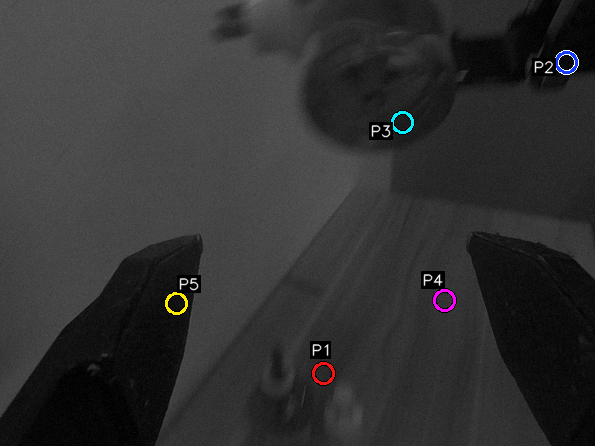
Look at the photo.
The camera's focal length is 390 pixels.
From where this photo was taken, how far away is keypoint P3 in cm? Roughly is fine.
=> Around 11 centimetres
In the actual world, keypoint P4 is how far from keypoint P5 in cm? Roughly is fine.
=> Around 37 centimetres
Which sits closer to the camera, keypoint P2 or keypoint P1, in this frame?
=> Keypoint P2
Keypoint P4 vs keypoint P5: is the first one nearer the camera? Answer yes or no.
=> No
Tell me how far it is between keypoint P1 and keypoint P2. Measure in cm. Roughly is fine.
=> Around 28 centimetres
